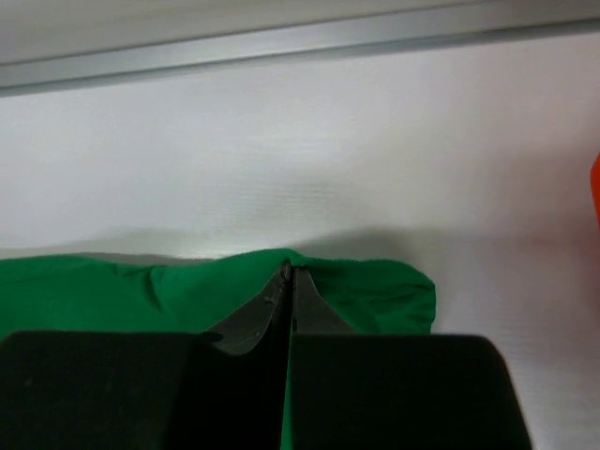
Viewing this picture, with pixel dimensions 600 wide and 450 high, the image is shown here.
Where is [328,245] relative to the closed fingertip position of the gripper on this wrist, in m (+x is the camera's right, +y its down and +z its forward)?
(0.021, -0.002, 0.119)

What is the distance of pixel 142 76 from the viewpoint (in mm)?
316

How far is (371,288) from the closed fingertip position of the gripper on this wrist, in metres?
0.096

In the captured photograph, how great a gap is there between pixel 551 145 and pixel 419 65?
10.4cm

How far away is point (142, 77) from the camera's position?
316mm

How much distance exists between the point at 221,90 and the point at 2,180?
0.233 m

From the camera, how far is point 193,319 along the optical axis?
268 mm

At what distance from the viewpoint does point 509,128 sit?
0.244m

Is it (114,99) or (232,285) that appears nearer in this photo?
(232,285)

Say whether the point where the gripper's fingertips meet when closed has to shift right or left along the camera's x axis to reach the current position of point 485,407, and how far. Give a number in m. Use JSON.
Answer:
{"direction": "right", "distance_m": 0.020}

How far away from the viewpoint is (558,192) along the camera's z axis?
0.235 metres

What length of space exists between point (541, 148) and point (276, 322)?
23.2 centimetres

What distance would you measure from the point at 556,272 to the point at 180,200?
0.275m

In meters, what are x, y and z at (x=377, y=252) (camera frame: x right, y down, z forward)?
(0.049, 0.021, 0.260)

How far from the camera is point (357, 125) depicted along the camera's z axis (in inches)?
10.58

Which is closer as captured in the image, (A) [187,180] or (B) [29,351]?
(B) [29,351]

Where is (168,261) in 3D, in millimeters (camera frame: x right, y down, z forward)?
(-114, 31, 298)

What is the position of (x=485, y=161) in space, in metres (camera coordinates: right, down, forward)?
(0.119, -0.041, 0.247)

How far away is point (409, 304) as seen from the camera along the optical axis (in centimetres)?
23.8

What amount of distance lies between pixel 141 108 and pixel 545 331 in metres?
0.348

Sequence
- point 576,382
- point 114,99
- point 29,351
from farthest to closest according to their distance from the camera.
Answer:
point 114,99 → point 576,382 → point 29,351

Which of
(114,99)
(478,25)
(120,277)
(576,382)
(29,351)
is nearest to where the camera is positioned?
(29,351)

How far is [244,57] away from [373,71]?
0.105m

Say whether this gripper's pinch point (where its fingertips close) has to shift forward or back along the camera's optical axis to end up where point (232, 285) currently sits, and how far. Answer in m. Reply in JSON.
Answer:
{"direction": "forward", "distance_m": 0.108}

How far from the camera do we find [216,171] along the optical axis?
29.3 cm

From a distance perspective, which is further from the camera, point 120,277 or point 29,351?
point 120,277

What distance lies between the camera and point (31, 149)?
33.7 centimetres
